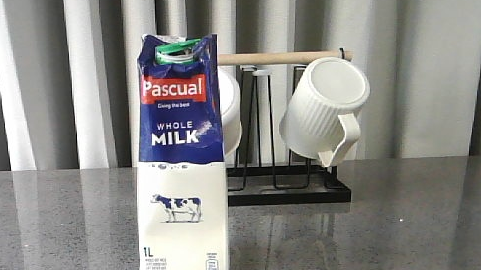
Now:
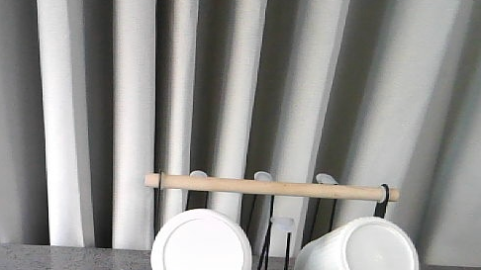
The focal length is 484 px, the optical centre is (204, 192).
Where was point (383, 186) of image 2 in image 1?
[340, 50]
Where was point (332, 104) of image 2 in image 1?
[298, 20]
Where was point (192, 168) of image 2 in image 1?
hidden
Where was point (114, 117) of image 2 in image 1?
[125, 46]
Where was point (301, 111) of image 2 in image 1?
[273, 22]
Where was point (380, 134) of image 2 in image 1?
[340, 38]
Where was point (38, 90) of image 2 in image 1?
[63, 36]
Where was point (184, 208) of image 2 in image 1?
hidden
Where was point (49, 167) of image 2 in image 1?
[76, 95]
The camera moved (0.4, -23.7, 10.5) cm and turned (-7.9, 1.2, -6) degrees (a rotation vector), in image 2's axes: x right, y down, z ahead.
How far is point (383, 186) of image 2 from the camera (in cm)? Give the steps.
Same point in image 1: (340, 50)
Lens distortion: small
Without the rotation = (340, 50) rotated by (7.9, -1.2, 6) degrees = (354, -9)
Shift in y = -9 - 186 = -195 px
Pixels from centre = -9 - 192 = -201 px
Depth = (focal length * move down - pixels from centre * move ahead) / shift = (484 * (-23.7) - (-201) * 10.5) / (-195) = (-11470.8 - (-2110.5)) / (-195) = -9360.3 / (-195) = 48.0 cm
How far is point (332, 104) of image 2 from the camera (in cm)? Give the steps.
Same point in image 1: (298, 20)
Lens distortion: small
Without the rotation = (298, 20) rotated by (7.9, -1.2, 6) degrees = (315, -47)
Shift in y = -47 - 104 = -151 px
Pixels from centre = -47 - 192 = -239 px
Depth = (focal length * move down - pixels from centre * move ahead) / shift = (484 * (-23.7) - (-239) * 10.5) / (-151) = (-11470.8 - (-2509.5)) / (-151) = -8961.3 / (-151) = 59.3 cm
